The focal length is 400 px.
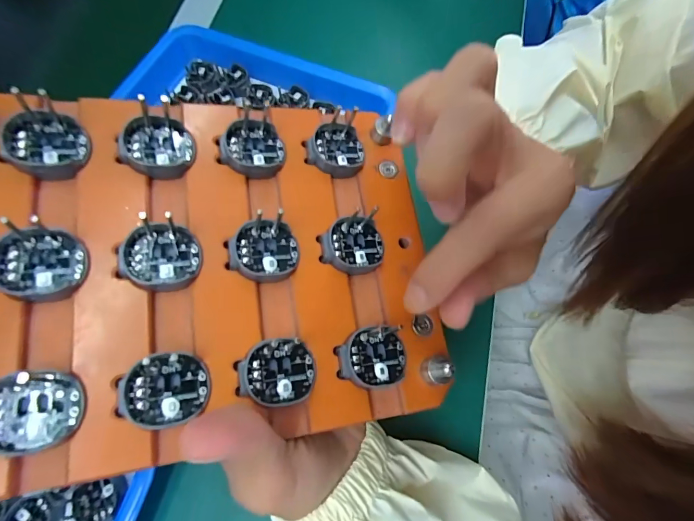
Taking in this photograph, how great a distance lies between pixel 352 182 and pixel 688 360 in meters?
0.22

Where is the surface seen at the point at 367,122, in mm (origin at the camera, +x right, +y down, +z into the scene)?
(11, -73, 210)

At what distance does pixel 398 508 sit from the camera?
18.1 cm

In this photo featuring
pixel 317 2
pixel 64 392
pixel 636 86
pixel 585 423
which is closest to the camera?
pixel 64 392

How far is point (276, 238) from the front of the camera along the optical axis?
172 millimetres

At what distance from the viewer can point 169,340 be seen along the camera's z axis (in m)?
0.15

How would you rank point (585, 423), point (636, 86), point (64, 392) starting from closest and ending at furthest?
point (64, 392) → point (636, 86) → point (585, 423)

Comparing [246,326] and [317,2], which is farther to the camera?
[317,2]

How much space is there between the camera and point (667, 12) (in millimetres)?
260

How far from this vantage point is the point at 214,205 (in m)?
0.17

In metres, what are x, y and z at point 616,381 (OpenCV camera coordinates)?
(0.219, 0.098, 0.322)

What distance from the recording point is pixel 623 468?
0.20 meters

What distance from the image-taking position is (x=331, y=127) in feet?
0.64

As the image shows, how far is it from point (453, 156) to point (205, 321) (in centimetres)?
11.0

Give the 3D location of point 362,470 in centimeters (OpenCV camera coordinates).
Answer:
(0.7, 9.6, 18.0)

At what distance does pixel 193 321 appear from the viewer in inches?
6.09

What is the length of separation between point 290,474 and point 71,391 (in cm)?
8.1

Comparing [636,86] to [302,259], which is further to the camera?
[636,86]

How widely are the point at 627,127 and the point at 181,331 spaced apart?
35.7 cm

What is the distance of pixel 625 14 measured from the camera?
28.0 cm

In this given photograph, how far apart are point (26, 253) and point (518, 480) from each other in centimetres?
39.5

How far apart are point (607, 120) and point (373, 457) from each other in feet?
0.98

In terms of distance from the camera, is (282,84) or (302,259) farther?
(282,84)
